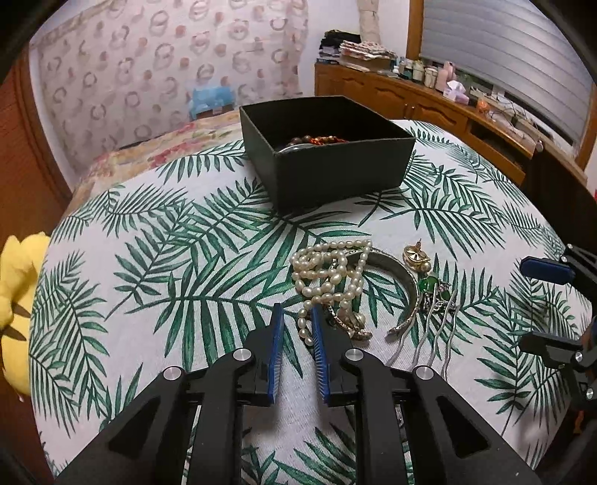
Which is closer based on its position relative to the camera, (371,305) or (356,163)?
(371,305)

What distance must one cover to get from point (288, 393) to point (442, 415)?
0.080 metres

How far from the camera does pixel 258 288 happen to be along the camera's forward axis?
0.142 m

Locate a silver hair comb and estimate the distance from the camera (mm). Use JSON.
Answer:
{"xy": [425, 336], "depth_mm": 121}

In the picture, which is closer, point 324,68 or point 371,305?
point 371,305

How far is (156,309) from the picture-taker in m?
0.130

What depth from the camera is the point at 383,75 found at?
1.152 metres

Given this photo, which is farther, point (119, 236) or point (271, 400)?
point (119, 236)

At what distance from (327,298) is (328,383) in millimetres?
62

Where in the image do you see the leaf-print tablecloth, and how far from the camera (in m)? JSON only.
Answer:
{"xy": [149, 291], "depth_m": 0.138}

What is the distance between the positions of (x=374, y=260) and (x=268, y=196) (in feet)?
0.346

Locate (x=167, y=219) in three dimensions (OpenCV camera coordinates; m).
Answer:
(-0.117, -0.031, 0.181)

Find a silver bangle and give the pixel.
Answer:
(398, 274)

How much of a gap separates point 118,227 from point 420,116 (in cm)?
149.3

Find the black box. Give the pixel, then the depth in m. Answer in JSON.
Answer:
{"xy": [336, 168], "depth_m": 0.161}

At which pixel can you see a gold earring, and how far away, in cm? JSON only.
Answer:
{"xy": [416, 257], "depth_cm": 15.3}

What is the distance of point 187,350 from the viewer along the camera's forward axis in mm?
116

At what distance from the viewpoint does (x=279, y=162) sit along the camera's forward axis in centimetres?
13.9

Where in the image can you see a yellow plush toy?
(17, 284)

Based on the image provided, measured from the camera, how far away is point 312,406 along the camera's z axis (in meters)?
0.100

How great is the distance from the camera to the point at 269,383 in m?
0.070

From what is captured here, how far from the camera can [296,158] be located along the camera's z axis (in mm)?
142

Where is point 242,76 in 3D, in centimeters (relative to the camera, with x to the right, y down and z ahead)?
(-47.3, -149.9, 147.2)
